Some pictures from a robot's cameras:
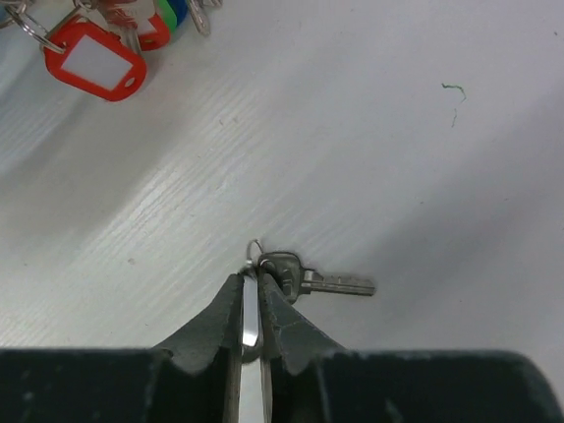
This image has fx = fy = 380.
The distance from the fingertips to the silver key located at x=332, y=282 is 1.6 in.
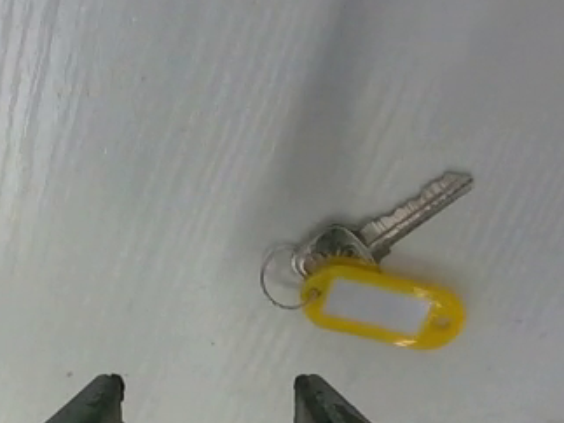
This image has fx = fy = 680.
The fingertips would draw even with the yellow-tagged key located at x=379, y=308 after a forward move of 1.8 in.
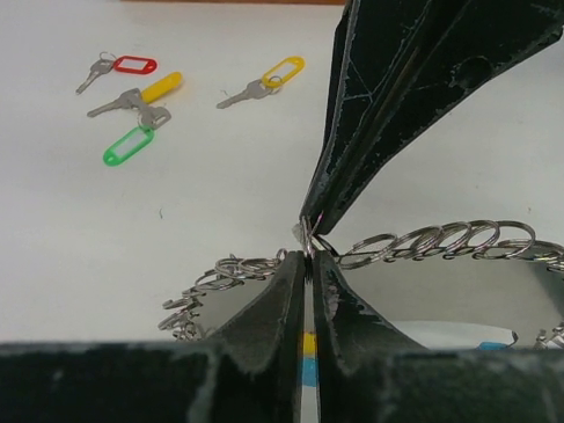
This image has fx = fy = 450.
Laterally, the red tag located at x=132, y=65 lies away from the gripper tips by 7.1 in left.
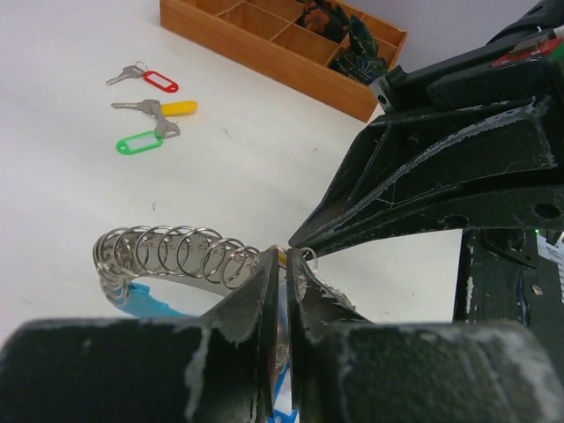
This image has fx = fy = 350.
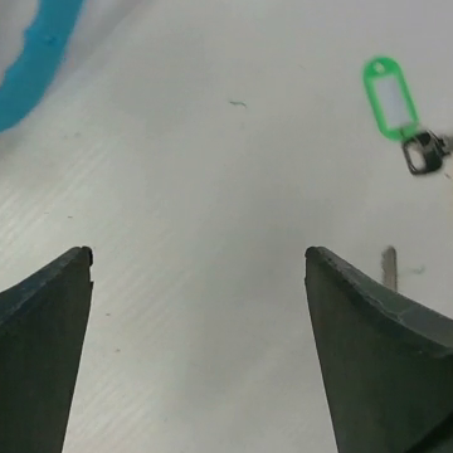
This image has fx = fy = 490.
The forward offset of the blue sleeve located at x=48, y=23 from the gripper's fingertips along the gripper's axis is 5.8 in.
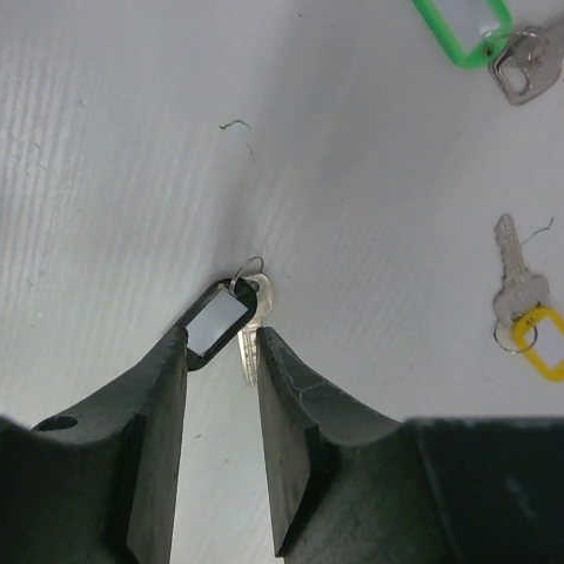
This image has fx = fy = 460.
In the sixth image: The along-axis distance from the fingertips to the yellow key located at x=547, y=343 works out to 1.1 in.
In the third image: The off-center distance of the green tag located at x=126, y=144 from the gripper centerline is 6.2 in left.
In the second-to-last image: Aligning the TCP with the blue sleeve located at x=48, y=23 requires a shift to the left.
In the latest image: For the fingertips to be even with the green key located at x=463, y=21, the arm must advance 3.4 in.
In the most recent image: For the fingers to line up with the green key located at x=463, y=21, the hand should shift 3.3 in right.
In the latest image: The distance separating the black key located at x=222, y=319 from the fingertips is 1.6 in.
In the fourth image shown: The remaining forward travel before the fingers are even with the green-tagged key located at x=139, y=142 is 8.2 in.
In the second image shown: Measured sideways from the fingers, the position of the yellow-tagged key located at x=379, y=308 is 2.0 in right.
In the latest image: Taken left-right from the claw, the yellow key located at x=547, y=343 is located 5.9 in right.
